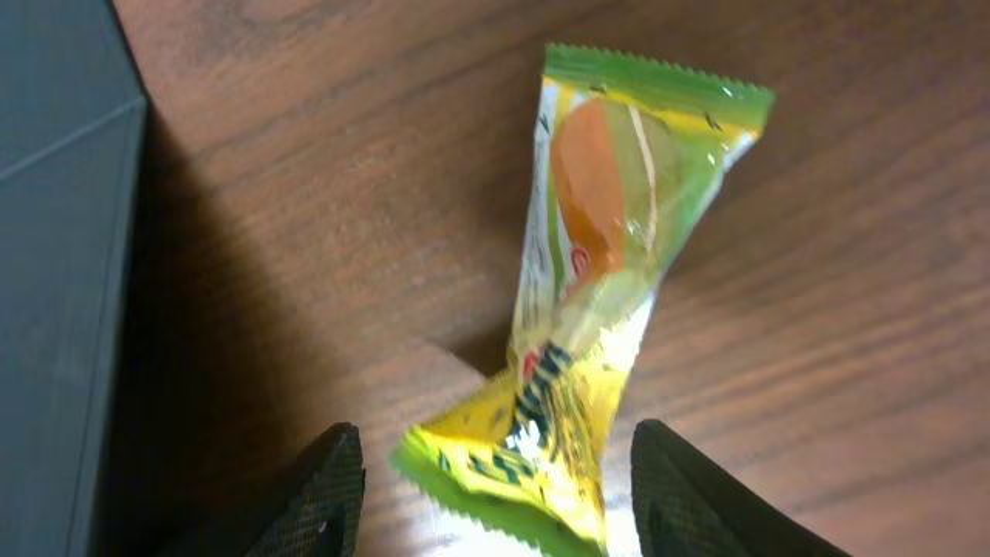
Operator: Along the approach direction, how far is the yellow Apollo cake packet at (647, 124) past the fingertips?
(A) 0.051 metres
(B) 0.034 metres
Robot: (A) 0.051 metres
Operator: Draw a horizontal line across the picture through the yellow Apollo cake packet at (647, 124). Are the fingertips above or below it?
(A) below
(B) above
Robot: (A) below
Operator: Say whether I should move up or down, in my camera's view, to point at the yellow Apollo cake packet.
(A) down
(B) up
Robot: (B) up
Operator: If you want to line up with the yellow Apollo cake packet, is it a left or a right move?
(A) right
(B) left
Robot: (A) right
